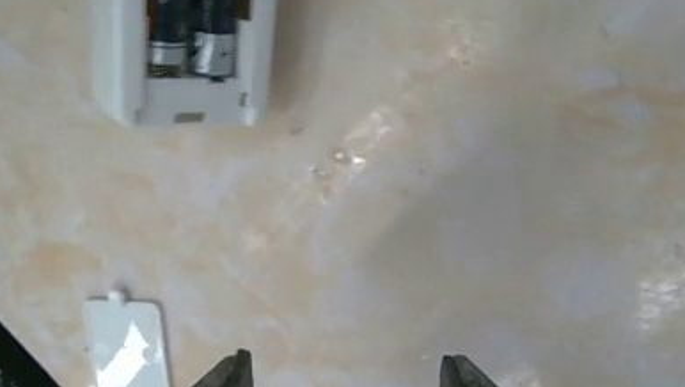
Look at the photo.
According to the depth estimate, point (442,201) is 18.5cm from the camera.
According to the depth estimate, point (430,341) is 19.3cm from the camera.
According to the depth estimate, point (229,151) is 19.7cm from the camera.
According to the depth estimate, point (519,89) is 17.5cm from the camera.
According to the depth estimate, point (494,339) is 18.8cm from the camera.
